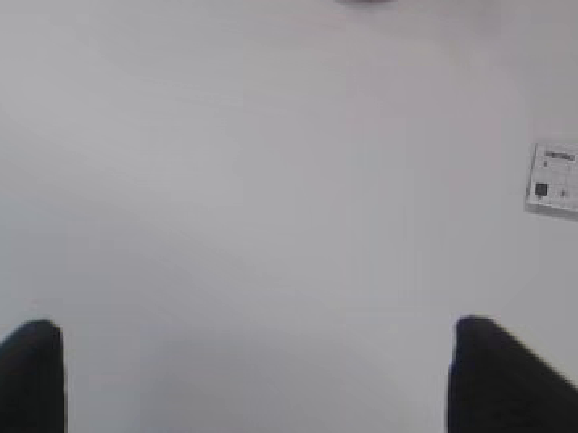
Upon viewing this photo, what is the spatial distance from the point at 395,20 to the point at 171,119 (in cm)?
9.9

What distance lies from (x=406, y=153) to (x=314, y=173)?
3.9cm

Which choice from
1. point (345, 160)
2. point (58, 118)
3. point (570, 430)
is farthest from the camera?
point (345, 160)

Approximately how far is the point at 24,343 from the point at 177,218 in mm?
195

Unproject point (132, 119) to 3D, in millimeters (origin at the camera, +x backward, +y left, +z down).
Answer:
(-295, 59, -37)

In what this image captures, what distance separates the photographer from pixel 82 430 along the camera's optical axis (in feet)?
0.97

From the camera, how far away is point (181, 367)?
0.30 metres

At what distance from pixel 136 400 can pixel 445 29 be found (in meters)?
0.19

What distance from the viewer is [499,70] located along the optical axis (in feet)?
1.08

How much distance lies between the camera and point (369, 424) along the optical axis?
32.2cm

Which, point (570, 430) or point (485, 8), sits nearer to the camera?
point (570, 430)

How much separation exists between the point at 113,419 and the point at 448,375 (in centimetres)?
13.3

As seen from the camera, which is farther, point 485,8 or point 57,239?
point 485,8

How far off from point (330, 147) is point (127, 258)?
9.0 centimetres

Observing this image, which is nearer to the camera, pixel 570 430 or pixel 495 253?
pixel 570 430

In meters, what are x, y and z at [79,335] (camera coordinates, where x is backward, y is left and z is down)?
(-0.294, 0.078, 0.044)

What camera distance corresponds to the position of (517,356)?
0.353 ft

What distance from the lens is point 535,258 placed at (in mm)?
335

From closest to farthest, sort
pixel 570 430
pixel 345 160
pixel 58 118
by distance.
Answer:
pixel 570 430
pixel 58 118
pixel 345 160

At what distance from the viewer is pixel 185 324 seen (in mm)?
303

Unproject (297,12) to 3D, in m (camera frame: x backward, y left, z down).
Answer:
(-0.308, -0.003, -0.080)

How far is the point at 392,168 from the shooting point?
32.0 centimetres

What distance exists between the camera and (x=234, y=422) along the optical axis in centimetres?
30.9
